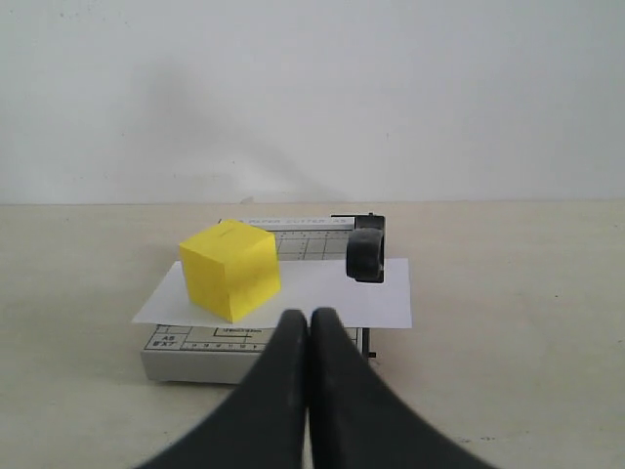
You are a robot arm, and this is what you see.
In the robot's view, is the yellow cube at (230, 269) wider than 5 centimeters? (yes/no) yes
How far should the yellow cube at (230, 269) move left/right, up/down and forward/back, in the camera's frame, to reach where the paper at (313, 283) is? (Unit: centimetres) right: 6.8 centimeters, down: 2.1 centimeters, forward: 6.3 centimeters
